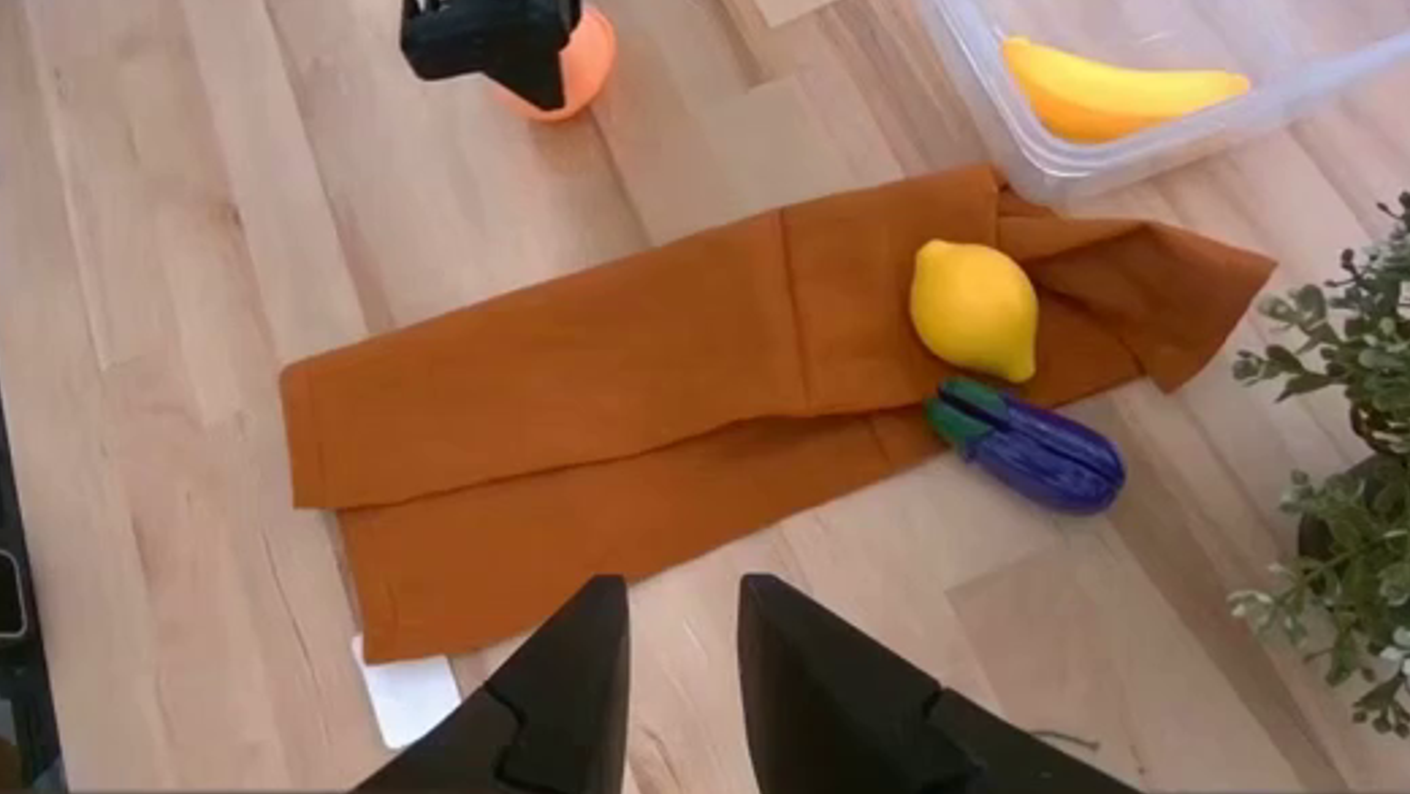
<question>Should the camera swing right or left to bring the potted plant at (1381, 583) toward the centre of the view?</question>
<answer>right</answer>
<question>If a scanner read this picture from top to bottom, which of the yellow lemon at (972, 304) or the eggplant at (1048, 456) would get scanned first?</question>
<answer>the yellow lemon</answer>
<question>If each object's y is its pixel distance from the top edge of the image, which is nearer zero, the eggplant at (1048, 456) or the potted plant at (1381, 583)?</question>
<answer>the eggplant</answer>
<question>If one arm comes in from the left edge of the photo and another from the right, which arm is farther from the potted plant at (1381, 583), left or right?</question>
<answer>left</answer>
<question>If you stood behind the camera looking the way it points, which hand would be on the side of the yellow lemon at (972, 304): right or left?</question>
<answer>right</answer>
